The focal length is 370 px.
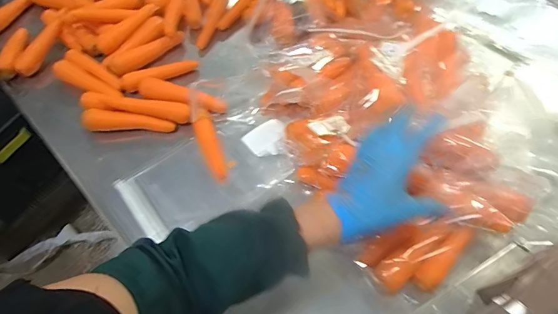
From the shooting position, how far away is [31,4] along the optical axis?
0.99m

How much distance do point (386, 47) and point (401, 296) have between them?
437 millimetres

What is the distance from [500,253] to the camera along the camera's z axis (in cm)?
59.7

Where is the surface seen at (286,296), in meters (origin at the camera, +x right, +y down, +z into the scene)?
(0.011, 0.222, 0.590)

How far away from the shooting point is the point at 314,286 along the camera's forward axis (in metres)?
0.59

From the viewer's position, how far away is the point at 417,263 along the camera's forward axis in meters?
0.58

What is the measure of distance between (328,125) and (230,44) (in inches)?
14.03

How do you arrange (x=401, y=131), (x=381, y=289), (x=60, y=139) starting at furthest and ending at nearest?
(x=60, y=139) > (x=381, y=289) > (x=401, y=131)

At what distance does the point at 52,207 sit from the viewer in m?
1.47

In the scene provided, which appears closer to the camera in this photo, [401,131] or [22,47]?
[401,131]

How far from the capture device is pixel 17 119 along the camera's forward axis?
3.676ft

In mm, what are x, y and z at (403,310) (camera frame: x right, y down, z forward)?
(186, 230, 554)

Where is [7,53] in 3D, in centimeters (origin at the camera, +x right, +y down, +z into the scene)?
(-61.7, -23.5, 84.2)

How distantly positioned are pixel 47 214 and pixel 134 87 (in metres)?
1.00

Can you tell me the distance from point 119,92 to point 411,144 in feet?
2.07

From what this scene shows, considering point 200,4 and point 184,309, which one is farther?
point 200,4

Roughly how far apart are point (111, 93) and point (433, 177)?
640 mm

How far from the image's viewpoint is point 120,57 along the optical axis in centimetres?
80.9

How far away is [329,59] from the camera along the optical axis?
756 millimetres

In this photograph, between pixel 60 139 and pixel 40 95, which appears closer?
pixel 60 139

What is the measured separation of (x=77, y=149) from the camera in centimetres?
74.8

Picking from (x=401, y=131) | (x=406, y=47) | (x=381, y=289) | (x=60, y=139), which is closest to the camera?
(x=401, y=131)

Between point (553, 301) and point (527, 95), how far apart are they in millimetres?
610
